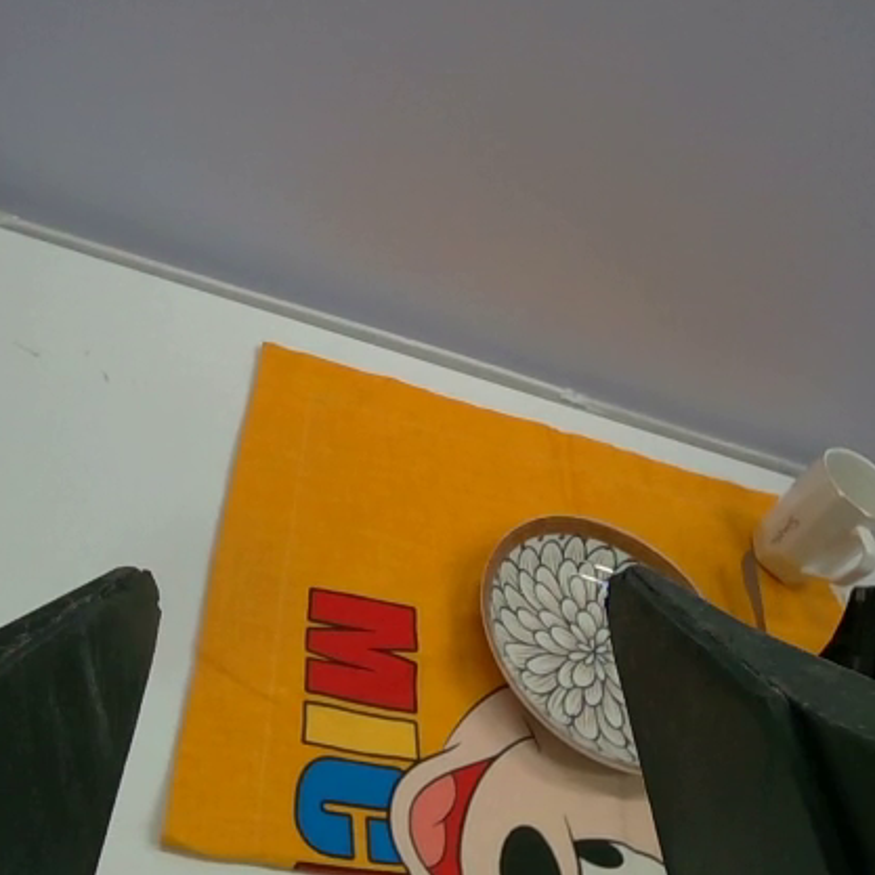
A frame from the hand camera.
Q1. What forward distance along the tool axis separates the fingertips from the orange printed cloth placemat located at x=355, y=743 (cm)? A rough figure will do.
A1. Approx. 10 centimeters

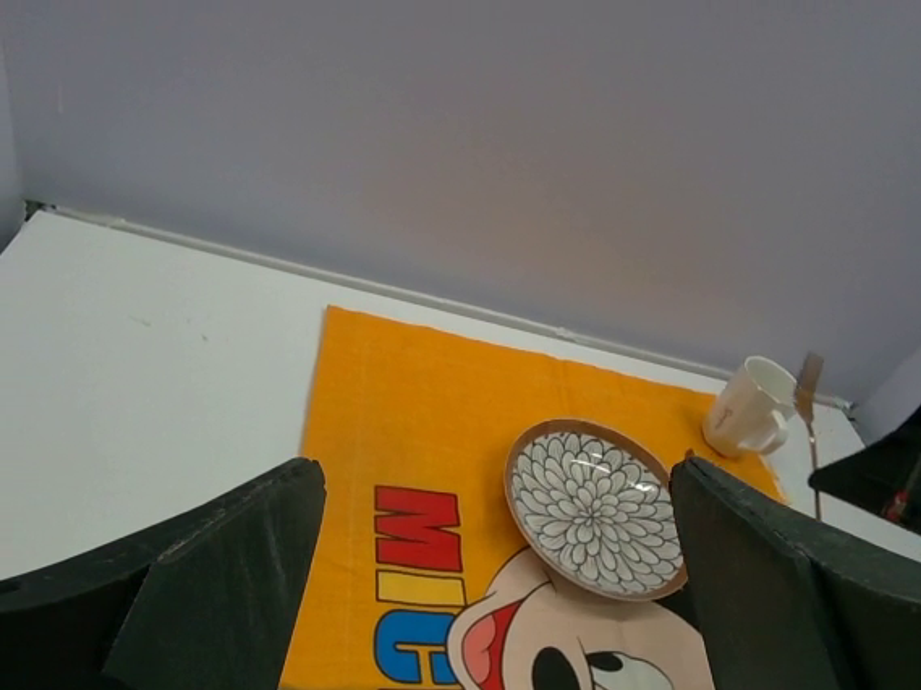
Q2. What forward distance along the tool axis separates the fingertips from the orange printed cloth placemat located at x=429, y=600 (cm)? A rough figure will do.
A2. Approx. 11 centimeters

